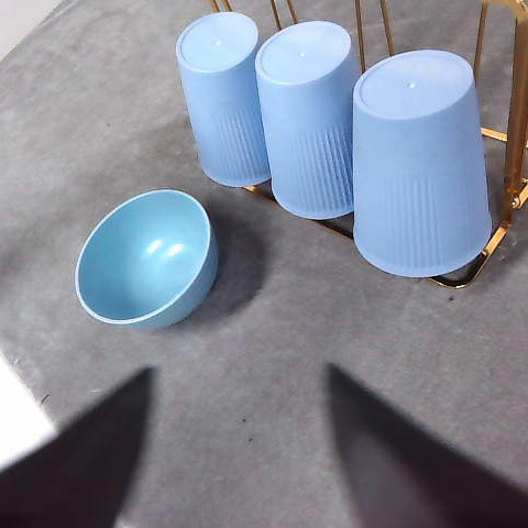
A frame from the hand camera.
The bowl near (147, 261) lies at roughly 44 cm from the camera.
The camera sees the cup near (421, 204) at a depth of 26 cm.
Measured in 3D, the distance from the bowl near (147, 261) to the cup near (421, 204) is 25 cm.
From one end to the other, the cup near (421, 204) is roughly 12 cm.
